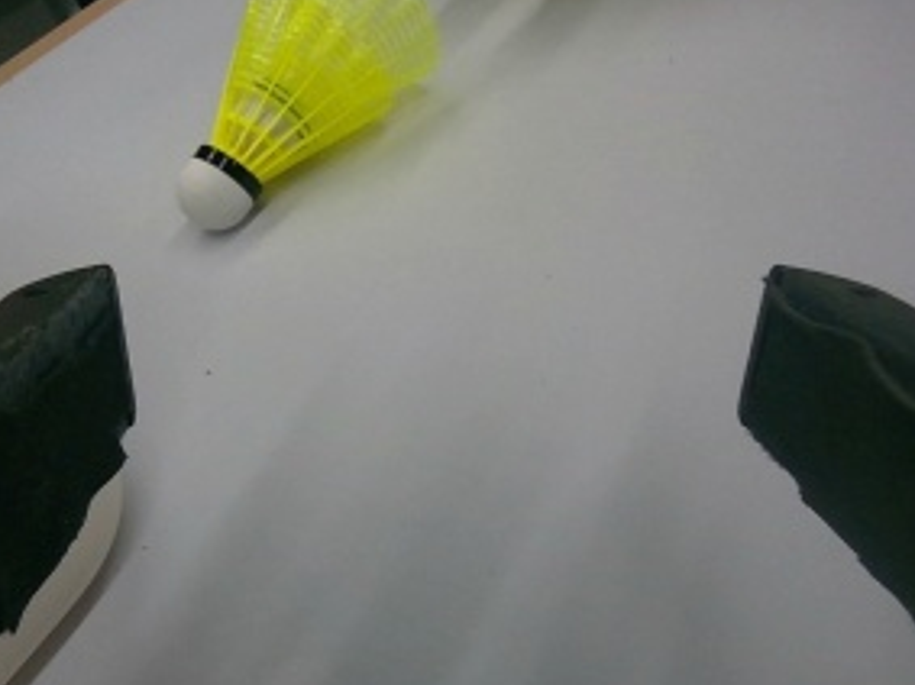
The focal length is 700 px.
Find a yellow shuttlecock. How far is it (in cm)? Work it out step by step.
Position in the image: (337, 43)
Opposite edges: (243, 29), (332, 140)
Span in pixels = sqrt((332 - 243)**2 + (140 - 29)**2) = 142 px
Physical span ~ 5.0 cm
Depth = focal length * physical span / span in pixels = 700 * 5.0 / 142 = 24.6 cm
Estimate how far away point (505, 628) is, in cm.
13.9
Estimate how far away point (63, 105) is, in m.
0.375
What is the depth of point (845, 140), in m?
0.208
